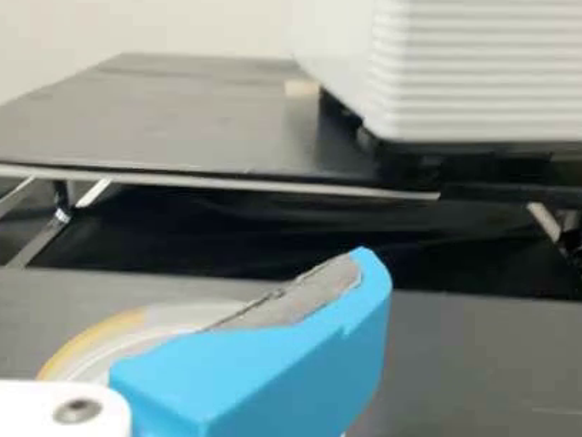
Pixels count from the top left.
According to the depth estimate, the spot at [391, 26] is 33.7 centimetres from the camera.
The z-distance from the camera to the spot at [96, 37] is 122.7 centimetres.
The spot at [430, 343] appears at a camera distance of 25.4 centimetres.
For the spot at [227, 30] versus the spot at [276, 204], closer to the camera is the spot at [276, 204].
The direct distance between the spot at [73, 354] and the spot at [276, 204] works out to 61.8 centimetres.
